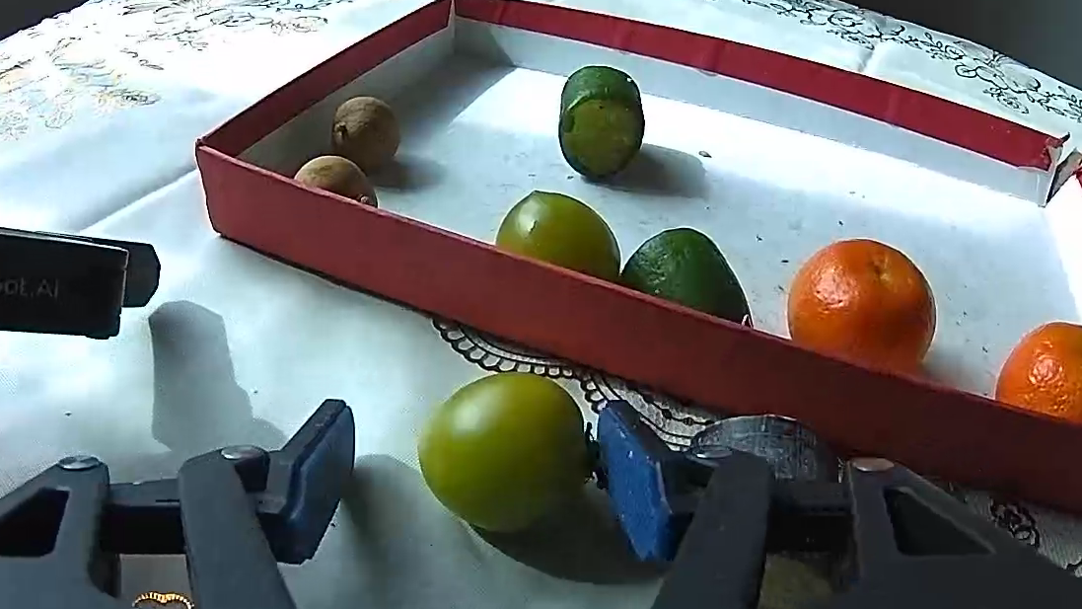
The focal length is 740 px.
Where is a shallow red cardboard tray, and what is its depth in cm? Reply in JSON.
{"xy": [681, 343], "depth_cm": 17.1}
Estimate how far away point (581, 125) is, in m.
0.260
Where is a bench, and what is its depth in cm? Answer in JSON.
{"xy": [286, 274], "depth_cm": 22.5}
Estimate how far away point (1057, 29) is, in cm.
82.3
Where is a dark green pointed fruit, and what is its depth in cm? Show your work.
Position in the image: (685, 274)
Edge pixels: (635, 250), (741, 285)
Size in pixels = √((741 - 635)² + (285 - 250)²) = 112 px
Physical size ≈ 3.0 cm
Depth = focal length · physical size / size in pixels = 740 · 3.0 / 112 = 19.8 cm
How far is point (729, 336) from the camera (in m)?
0.162
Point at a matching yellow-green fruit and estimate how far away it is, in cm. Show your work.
Position in the image: (557, 235)
Edge pixels: (506, 214), (618, 247)
Size in pixels = √((618 - 506)² + (247 - 214)²) = 117 px
Physical size ≈ 3.1 cm
Depth = focal length · physical size / size in pixels = 740 · 3.1 / 117 = 19.6 cm
